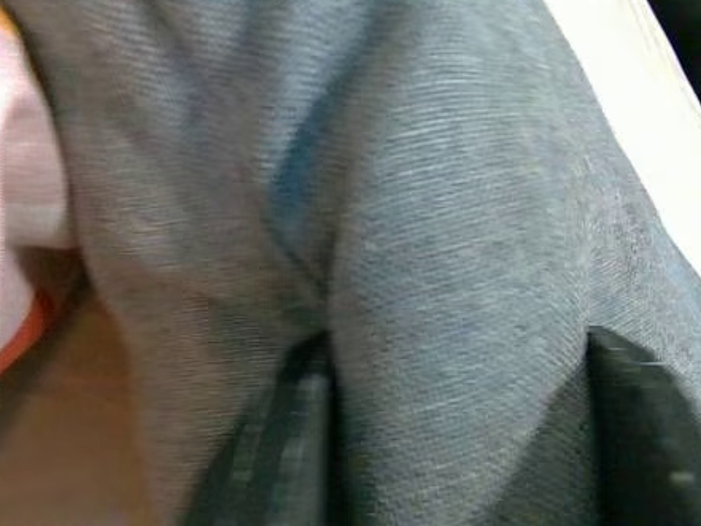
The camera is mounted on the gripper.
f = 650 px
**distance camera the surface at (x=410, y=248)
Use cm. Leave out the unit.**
8.6

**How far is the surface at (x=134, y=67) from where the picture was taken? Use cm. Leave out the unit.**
10.9

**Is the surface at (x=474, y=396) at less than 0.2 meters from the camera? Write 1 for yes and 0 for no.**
1

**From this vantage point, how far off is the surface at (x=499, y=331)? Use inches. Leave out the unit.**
3.3

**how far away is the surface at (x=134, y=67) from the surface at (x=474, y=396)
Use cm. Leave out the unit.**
7.5

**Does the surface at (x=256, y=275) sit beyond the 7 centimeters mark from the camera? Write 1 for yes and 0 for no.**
1

